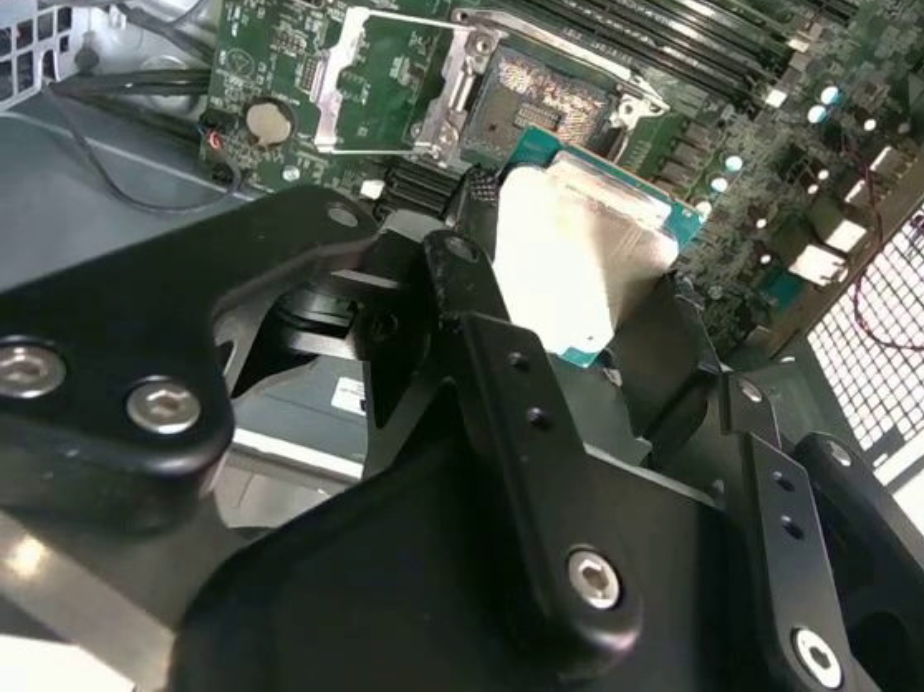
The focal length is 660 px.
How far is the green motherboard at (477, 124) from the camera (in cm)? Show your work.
Actual span ≈ 31.7 cm
Opposite edges: (202, 124), (908, 124)
Span in the image = 908 - 202 = 706 px
Depth = focal length × actual span / span in the image = 660 × 31.7 / 706 = 29.6 cm
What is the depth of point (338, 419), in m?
0.247
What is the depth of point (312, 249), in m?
0.091
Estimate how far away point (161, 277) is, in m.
0.074
